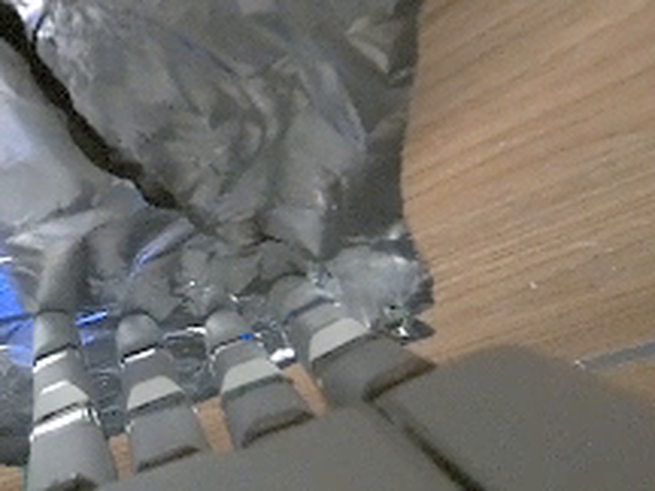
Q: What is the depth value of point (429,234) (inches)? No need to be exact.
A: approx. 8 inches
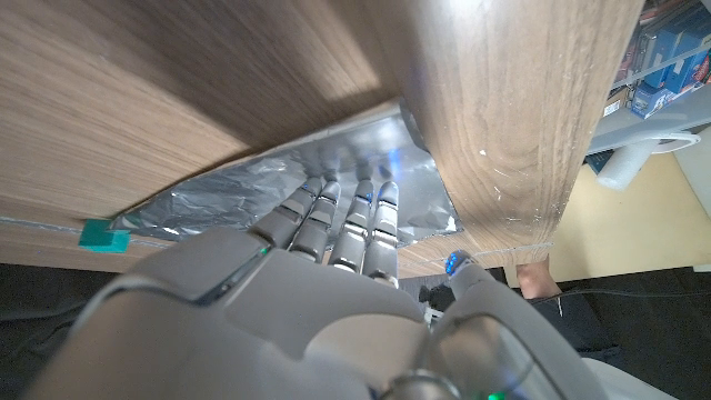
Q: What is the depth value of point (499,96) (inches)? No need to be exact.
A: approx. 5 inches
